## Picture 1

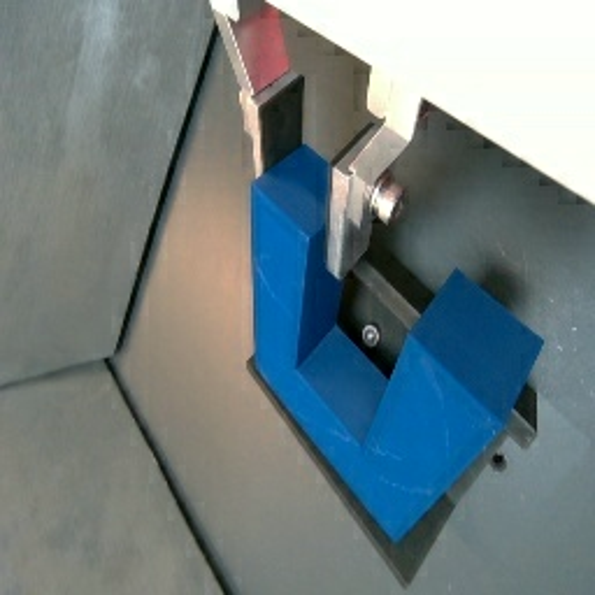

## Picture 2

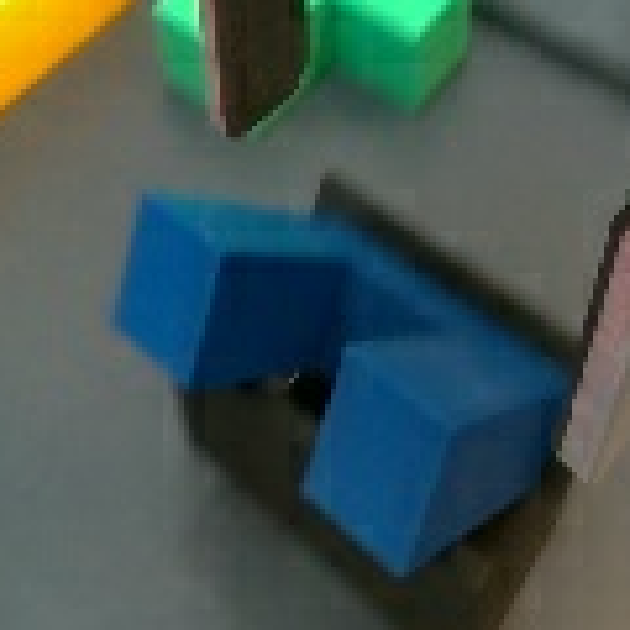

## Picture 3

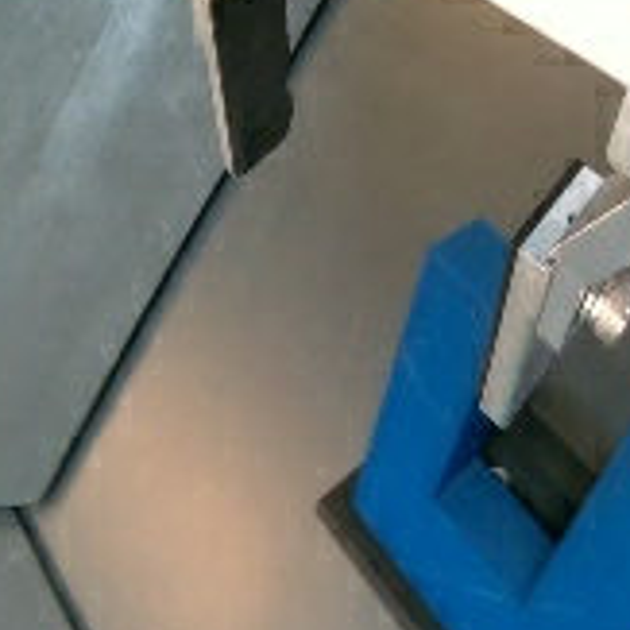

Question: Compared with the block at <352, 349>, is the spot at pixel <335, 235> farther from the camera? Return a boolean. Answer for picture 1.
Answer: false

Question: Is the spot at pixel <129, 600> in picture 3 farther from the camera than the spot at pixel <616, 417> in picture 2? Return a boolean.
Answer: true

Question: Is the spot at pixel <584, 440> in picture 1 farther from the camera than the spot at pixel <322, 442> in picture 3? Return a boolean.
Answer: false

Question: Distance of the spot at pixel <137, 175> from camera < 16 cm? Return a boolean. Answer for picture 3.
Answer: false

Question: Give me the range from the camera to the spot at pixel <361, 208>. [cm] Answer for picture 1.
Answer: 10.9

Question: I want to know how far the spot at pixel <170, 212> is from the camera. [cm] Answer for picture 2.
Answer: 22.1

